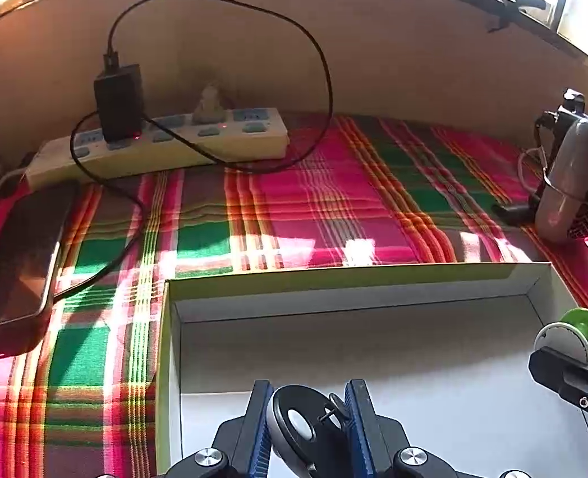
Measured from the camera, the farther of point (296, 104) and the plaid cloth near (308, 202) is point (296, 104).
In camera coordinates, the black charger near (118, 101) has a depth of 26.5 centimetres.
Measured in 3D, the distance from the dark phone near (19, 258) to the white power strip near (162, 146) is 15.2 centimetres.
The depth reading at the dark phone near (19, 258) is 18.8 centimetres.
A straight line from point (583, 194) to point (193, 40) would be 41.3 centimetres long.
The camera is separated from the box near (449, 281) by 18.4 centimetres.
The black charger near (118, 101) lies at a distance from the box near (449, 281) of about 29.9 centimetres.
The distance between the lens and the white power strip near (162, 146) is 28.3 centimetres.
